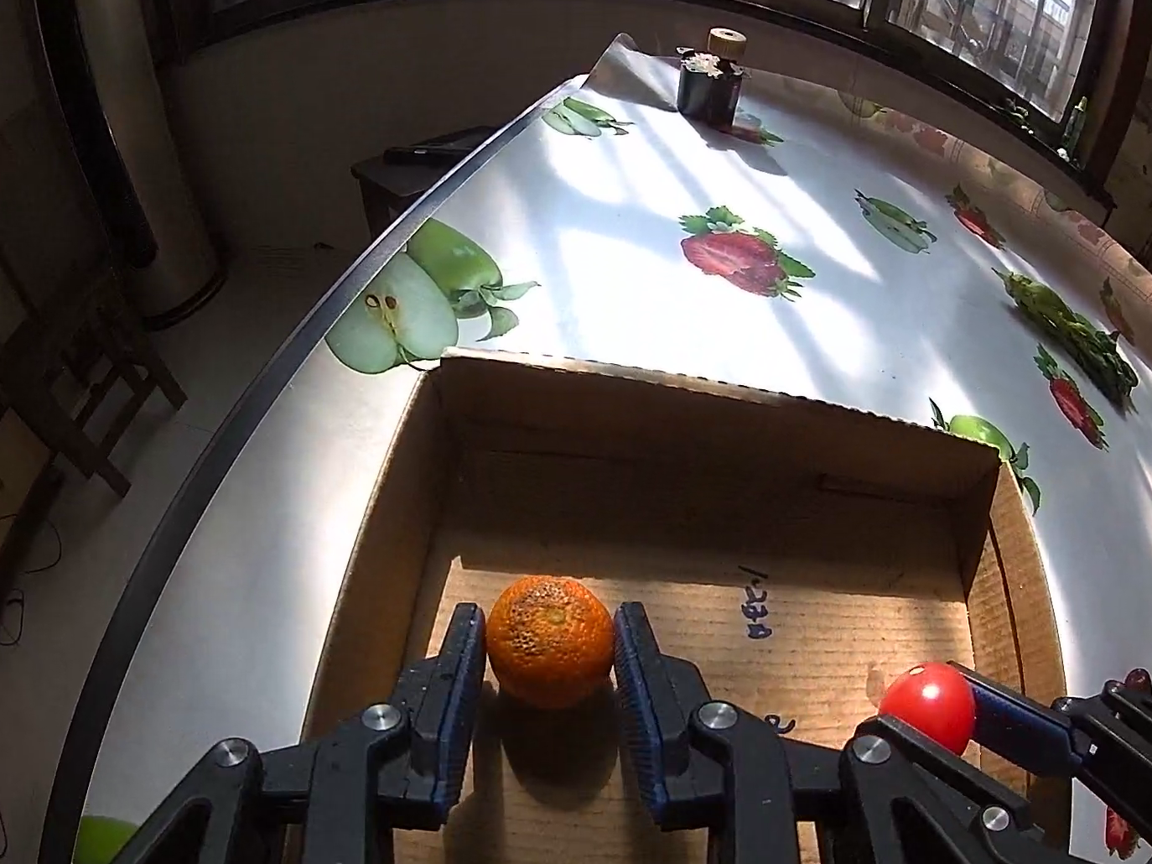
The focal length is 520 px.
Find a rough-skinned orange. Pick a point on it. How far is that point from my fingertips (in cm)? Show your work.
Where the fingertips would meet: pixel (549, 617), depth: about 13.1 cm
Rough-skinned orange: pixel (550, 634), depth: about 10.9 cm
Ahead = object depth - fingertip depth = 10.9 - 13.1 = -2.2 cm
Right of the fingertips: about 0.0 cm
Down from the fingertips: about -0.2 cm
Distance = sqrt(ahead^2 + right^2 + down^2) = sqrt((-2.2)^2 + 0.0^2 + (-0.2)^2) = 2.2 cm
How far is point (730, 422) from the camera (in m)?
0.150
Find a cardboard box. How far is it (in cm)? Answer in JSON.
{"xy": [885, 539], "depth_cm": 15.3}
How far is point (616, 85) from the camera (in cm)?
36.7
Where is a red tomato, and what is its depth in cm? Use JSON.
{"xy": [931, 699], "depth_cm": 9.8}
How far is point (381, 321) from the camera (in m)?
0.175
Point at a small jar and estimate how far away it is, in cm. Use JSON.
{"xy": [708, 77], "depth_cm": 33.3}
